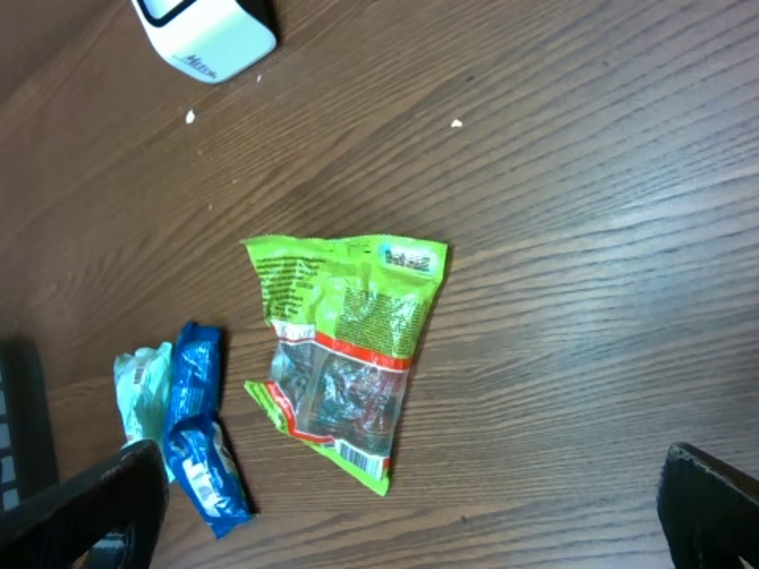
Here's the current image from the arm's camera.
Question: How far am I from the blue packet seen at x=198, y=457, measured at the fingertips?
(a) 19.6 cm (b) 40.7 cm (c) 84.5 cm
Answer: (b)

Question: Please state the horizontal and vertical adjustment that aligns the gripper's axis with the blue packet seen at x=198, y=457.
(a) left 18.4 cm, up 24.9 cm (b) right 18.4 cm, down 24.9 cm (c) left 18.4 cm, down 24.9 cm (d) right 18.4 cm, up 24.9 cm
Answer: (c)

